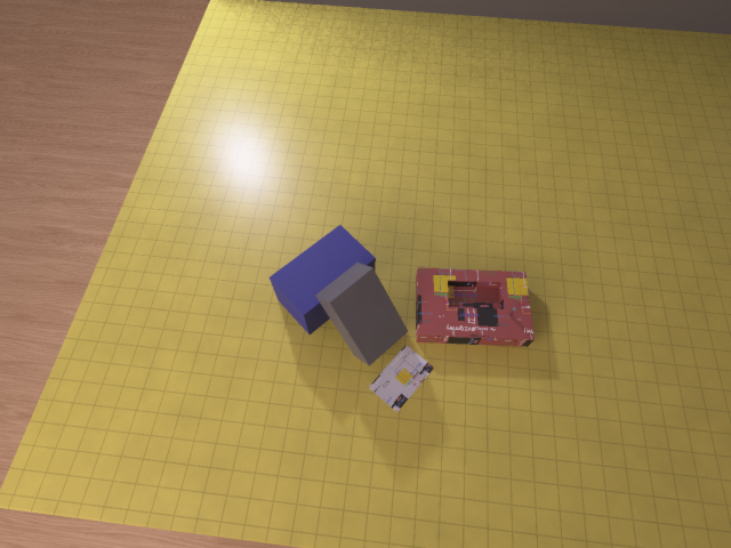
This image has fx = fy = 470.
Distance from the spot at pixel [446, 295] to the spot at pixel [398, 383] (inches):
5.9
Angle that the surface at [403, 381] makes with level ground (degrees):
0
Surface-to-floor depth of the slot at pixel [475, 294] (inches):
0.8
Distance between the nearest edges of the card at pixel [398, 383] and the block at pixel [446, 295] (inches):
0.5
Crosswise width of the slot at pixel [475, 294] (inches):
1.8
